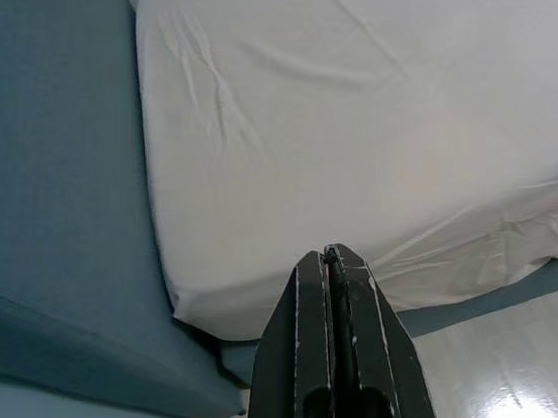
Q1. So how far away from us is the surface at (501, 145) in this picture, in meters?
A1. roughly 0.484 meters

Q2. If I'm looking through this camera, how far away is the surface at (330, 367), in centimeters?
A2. roughly 6.7 centimeters

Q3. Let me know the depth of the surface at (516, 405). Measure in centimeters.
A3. roughly 69.3 centimeters

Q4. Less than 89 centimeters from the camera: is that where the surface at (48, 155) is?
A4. yes

